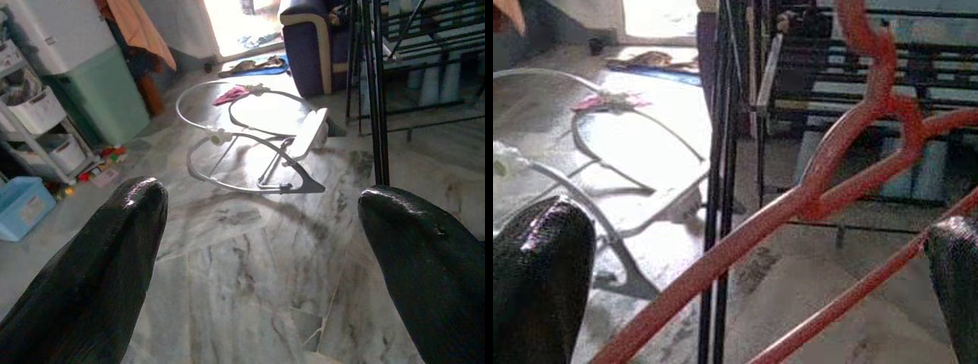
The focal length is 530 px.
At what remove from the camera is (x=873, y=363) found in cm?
104.3

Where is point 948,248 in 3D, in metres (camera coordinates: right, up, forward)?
(0.039, -0.012, 0.098)

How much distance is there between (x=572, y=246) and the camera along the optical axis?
0.287 feet

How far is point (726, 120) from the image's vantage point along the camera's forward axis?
78.1 centimetres

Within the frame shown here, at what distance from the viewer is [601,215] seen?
109.2cm

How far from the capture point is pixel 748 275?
125.0cm

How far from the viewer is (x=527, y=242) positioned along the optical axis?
78mm

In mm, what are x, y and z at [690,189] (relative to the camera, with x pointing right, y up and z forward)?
(-101, -19, 1218)

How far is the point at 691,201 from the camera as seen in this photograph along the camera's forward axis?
1213 mm

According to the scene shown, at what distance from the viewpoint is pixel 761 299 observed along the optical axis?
1187 millimetres

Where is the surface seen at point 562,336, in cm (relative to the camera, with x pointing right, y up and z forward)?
(-2.6, -2.3, 7.8)

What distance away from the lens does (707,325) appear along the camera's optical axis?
2.688 feet
